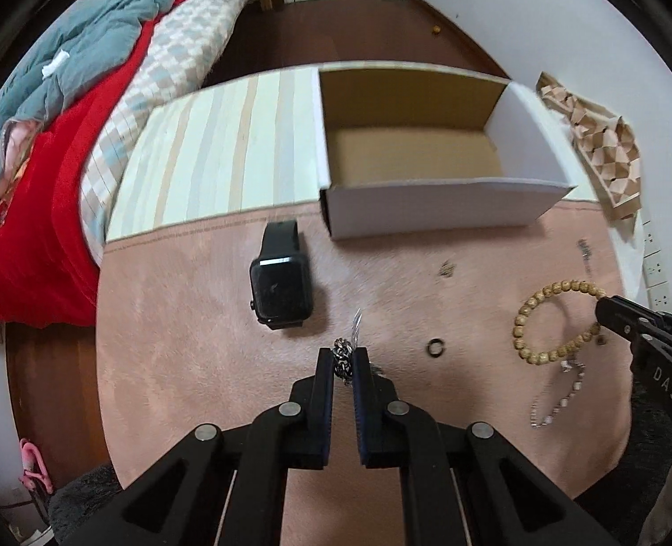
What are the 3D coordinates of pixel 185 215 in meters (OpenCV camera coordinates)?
(-0.143, -0.056, 0.227)

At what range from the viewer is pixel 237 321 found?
199 millimetres

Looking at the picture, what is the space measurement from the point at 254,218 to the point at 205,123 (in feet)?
0.531

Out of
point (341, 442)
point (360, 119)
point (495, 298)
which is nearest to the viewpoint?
point (341, 442)

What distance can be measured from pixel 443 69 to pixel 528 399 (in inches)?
12.11

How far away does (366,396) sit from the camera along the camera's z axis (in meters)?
0.082

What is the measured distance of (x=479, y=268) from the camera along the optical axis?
0.204 meters

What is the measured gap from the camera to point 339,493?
0.523ft

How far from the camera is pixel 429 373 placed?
18.4 centimetres

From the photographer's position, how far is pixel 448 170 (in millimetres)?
228

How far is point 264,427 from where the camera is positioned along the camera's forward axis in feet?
0.206

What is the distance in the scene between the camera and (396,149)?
236 millimetres

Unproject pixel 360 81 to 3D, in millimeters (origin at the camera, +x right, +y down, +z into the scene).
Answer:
(22, -177, 206)

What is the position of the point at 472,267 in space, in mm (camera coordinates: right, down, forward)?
(112, -6, 205)

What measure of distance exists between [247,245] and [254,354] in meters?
0.088

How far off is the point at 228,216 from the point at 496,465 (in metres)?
0.244

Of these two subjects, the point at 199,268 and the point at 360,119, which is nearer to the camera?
the point at 199,268

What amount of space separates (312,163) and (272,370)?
181mm

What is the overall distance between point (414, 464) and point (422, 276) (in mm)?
168

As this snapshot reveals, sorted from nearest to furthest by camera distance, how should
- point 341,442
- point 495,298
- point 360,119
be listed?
point 341,442
point 495,298
point 360,119

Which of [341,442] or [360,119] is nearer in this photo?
[341,442]

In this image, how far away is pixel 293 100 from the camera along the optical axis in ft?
0.863
